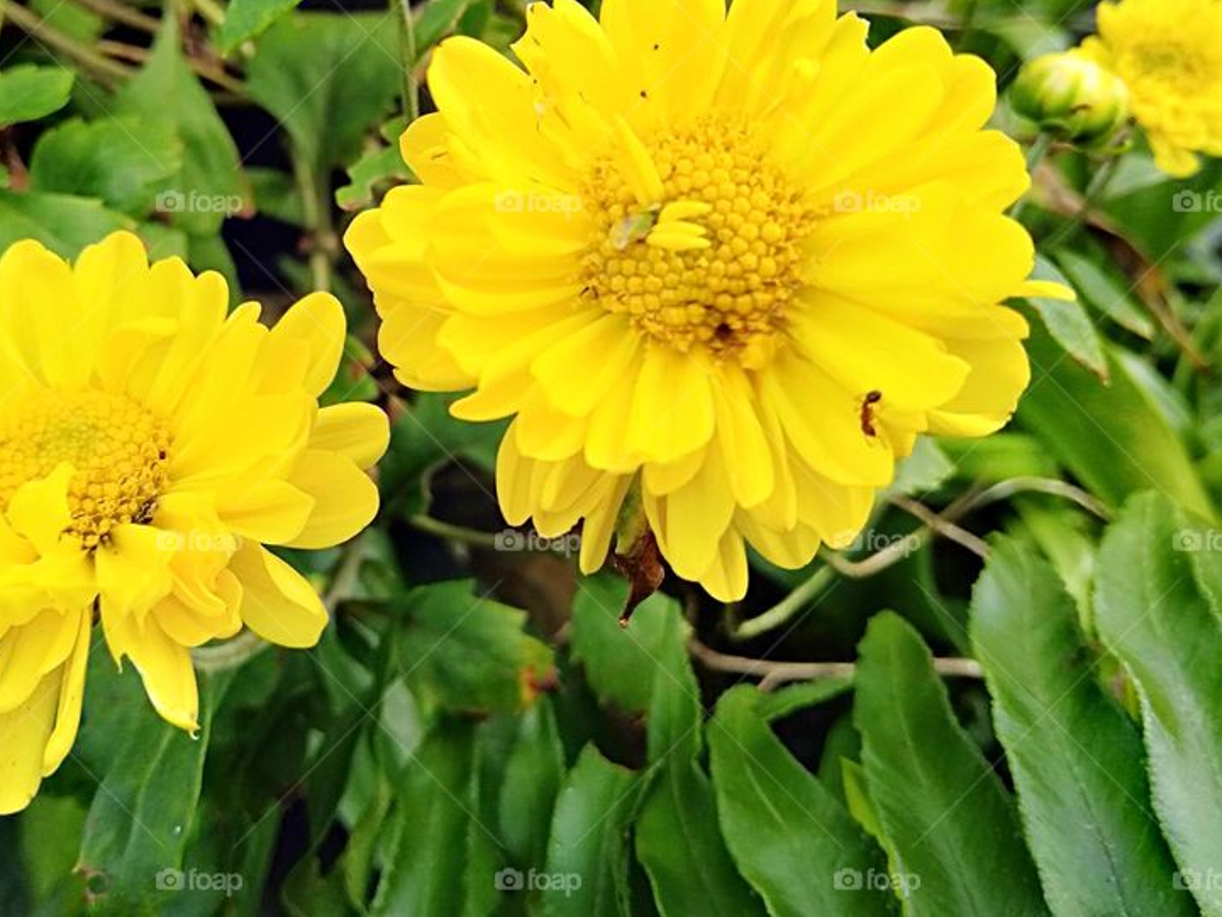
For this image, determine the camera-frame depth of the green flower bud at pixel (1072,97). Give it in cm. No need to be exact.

17 centimetres.

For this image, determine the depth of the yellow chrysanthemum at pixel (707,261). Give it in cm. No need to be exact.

14 centimetres.

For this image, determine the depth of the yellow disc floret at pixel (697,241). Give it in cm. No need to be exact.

13 centimetres.

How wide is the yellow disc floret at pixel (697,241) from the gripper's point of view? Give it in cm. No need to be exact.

2 centimetres.

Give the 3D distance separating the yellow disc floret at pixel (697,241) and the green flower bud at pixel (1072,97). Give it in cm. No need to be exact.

6 centimetres.

